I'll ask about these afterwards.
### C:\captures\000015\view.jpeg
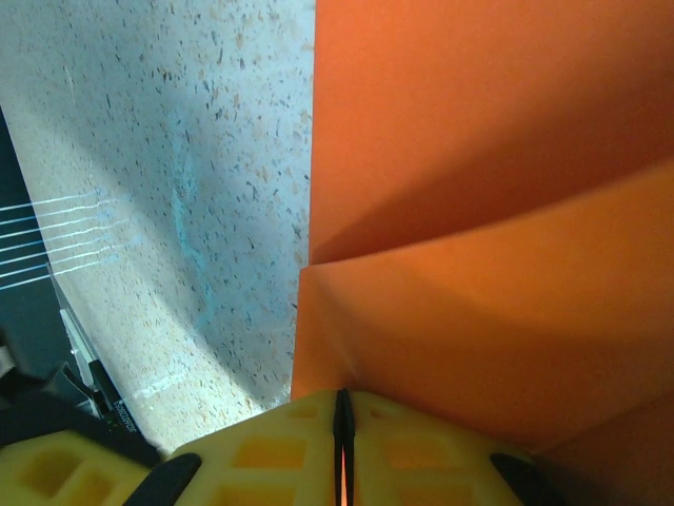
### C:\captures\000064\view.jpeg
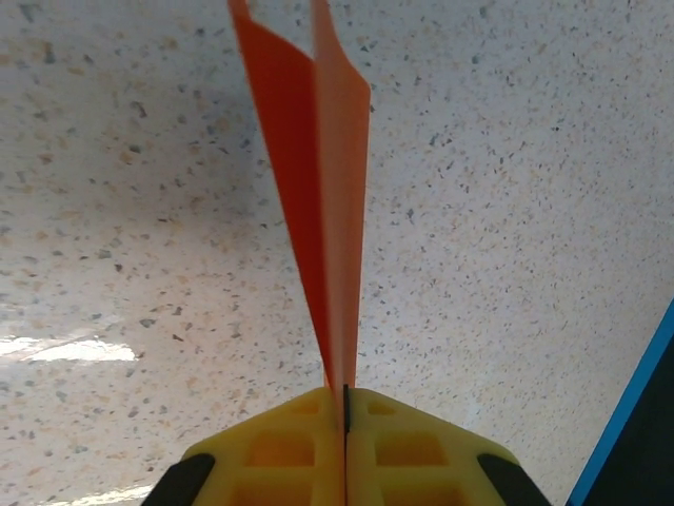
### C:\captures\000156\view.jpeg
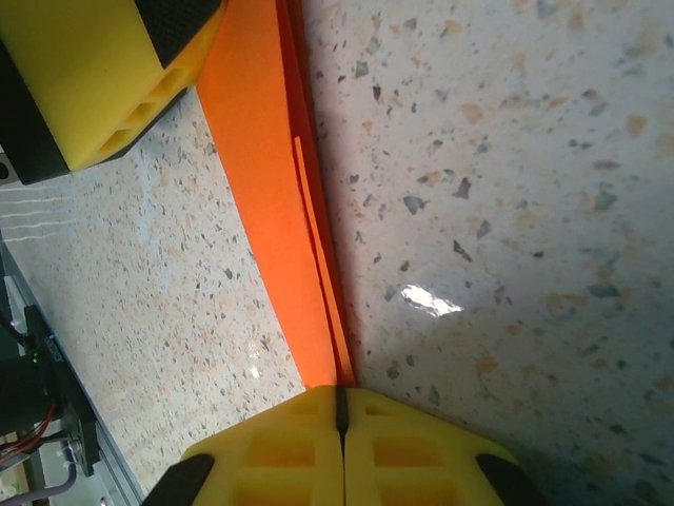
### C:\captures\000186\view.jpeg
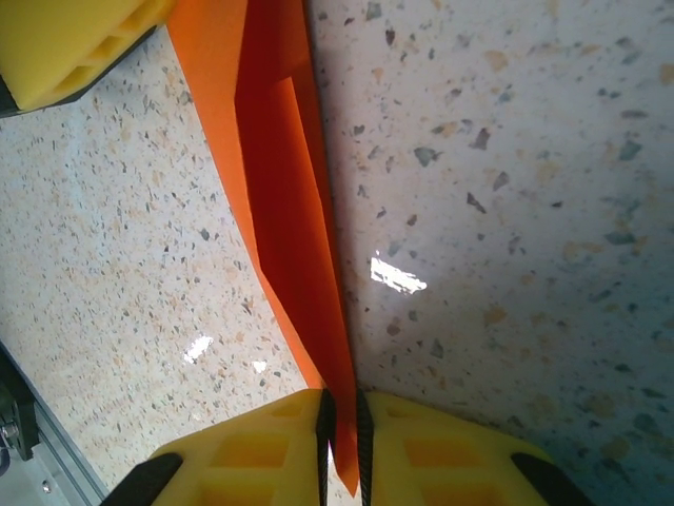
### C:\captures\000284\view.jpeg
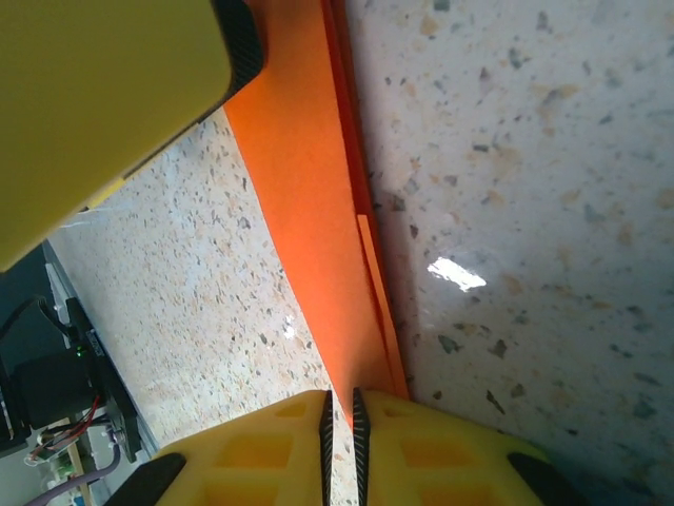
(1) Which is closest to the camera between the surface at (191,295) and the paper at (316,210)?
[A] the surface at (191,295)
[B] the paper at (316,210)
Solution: B
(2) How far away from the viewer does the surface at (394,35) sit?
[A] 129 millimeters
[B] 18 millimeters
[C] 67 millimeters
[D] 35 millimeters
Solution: C
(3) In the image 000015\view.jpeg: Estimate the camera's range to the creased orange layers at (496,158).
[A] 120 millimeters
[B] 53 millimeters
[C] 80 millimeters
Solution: B
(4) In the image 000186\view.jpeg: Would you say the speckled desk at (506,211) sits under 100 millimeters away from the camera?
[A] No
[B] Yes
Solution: B
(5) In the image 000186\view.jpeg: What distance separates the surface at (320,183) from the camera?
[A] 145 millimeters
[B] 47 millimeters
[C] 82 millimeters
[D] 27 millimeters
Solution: C
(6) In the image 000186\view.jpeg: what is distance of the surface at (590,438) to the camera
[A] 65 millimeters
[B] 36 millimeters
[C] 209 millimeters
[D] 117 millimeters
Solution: A
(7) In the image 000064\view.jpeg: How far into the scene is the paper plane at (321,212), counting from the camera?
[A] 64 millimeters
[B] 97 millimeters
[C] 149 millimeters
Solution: C
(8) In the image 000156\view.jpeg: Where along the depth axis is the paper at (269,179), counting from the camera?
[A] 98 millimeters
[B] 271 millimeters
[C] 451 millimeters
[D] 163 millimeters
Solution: A
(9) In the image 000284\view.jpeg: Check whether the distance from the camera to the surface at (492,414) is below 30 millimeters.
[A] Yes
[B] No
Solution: B
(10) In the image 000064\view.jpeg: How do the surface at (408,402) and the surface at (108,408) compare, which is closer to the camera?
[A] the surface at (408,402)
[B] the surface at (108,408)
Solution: B
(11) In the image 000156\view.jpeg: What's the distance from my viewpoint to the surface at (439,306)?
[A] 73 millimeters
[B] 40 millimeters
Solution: A
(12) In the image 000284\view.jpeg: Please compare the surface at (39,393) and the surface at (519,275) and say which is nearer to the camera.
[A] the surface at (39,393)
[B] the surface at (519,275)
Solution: B
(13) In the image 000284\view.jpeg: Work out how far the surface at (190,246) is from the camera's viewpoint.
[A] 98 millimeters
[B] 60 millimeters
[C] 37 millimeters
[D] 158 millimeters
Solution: D
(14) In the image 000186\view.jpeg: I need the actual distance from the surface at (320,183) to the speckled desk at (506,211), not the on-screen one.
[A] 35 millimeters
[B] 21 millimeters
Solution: A
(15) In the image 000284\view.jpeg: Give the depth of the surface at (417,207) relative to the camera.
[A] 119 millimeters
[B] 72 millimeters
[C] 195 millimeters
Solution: B
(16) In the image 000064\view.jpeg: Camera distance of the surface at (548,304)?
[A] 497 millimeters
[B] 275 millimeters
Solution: B
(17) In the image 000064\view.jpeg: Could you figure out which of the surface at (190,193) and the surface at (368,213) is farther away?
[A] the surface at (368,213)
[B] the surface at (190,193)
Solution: A
